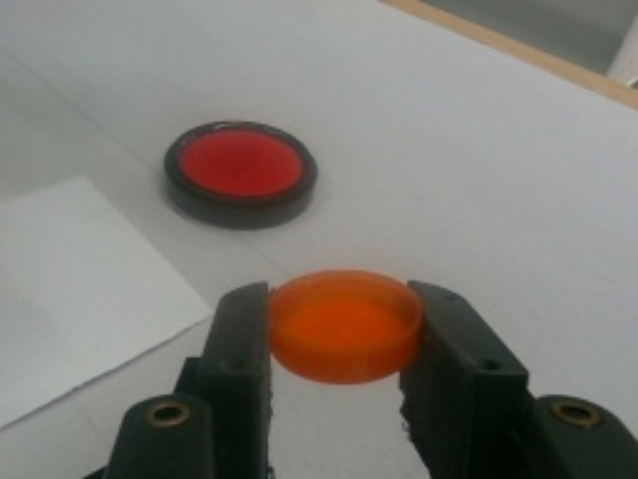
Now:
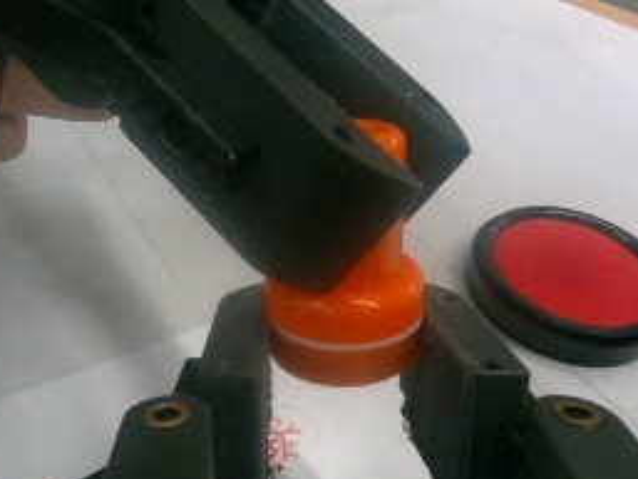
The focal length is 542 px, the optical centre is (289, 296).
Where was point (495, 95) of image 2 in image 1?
[233, 47]
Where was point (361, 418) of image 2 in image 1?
[52, 275]
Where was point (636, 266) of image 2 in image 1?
[291, 157]
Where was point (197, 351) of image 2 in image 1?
out of view
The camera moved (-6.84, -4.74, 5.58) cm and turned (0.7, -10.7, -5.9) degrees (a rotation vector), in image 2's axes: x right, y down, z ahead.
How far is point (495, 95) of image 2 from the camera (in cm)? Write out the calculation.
Match in image 1: (233, 47)
Lens distortion: small
Corrected for the turn = (233, 47) rotated by (-0.7, 10.7, 5.9) degrees = (360, 55)
Shift in x = 360 - 495 = -135 px
Pixels from centre = 360 - 289 = 71 px
Depth = (focal length · move right - pixels from centre · move ahead) / shift = (542 · (-6.84) - 71 · 5.58) / (-135) = (-3707.28 - 396.18) / (-135) = -4103.46 / (-135) = 30.4 cm
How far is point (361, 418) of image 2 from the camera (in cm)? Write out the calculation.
Match in image 1: (52, 275)
Lens distortion: small
Corrected for the turn = (52, 275) rotated by (-0.7, 10.7, 5.9) degrees = (167, 265)
Shift in x = 167 - 361 = -194 px
Pixels from centre = 167 - 289 = -122 px
Depth = (focal length · move right - pixels from centre · move ahead) / shift = (542 · (-6.84) - (-122) · 5.58) / (-194) = (-3707.28 - (-680.76)) / (-194) = -3026.52 / (-194) = 15.6 cm
